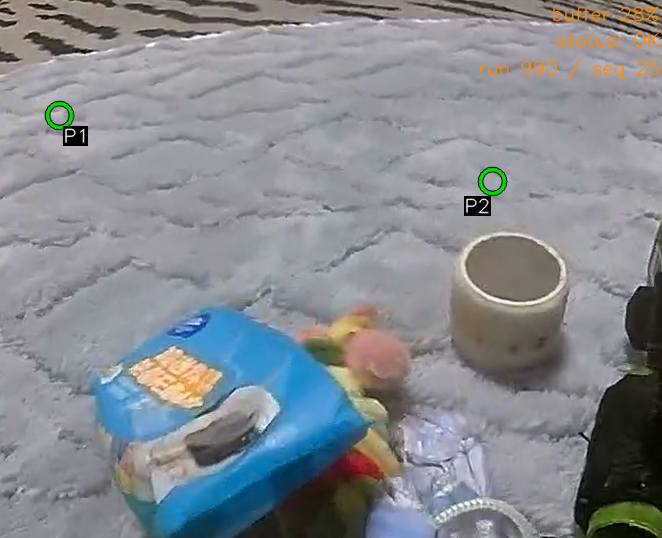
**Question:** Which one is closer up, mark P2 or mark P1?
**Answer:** Mark P2.

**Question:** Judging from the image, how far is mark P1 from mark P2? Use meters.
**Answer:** Around 0.276 meters.

